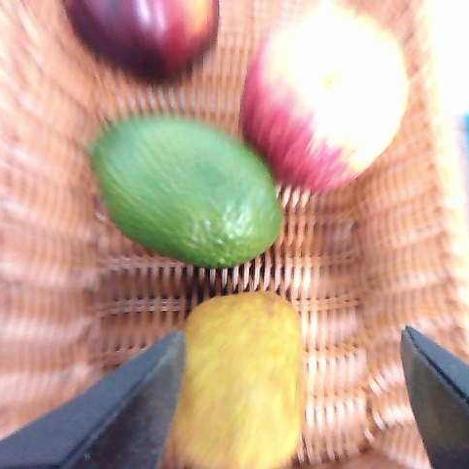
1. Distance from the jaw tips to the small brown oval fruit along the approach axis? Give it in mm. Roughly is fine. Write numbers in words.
Thirty millimetres.
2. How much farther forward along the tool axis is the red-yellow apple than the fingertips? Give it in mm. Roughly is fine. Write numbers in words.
Eighty-one millimetres.
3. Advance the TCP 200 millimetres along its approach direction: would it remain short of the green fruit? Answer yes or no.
No.
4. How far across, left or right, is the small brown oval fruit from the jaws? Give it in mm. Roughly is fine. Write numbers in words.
Left twenty-one millimetres.
